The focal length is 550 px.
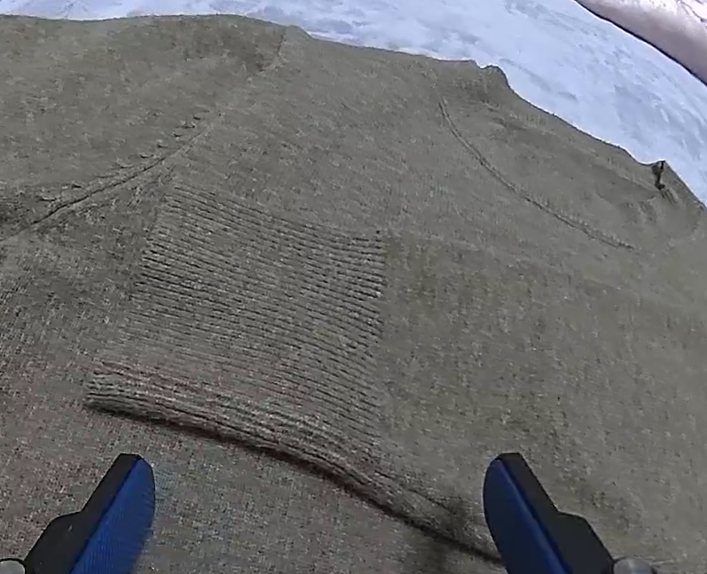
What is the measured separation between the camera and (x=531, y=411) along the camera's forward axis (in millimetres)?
165

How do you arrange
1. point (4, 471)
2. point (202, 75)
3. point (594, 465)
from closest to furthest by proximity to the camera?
point (4, 471)
point (594, 465)
point (202, 75)

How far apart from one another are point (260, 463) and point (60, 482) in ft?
0.165

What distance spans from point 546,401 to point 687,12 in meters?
0.564

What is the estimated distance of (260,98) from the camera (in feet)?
0.689

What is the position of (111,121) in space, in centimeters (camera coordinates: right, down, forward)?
(-8.6, -6.1, 17.6)

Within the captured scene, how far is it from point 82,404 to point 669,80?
1.704ft

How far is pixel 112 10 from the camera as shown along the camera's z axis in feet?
0.762

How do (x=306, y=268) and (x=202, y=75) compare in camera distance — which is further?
(x=202, y=75)

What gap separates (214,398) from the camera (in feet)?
0.429

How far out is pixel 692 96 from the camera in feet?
1.407

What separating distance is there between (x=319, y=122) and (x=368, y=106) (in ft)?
0.098

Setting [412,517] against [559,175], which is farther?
[559,175]

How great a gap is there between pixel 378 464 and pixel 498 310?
7.5 cm

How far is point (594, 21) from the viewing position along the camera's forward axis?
0.482 metres

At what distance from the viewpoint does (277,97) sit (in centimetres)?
21.3

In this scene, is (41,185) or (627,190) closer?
(41,185)

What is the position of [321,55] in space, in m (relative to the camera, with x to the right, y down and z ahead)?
(-0.014, -0.110, 0.244)

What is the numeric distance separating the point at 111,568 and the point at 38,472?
4.4 centimetres

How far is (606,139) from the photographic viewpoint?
11.85 inches

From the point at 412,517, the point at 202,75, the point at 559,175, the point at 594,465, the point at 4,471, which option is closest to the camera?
the point at 4,471

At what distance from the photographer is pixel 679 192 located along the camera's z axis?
0.282 metres

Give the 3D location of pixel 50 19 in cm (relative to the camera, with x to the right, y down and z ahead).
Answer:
(-14.2, -13.2, 21.0)
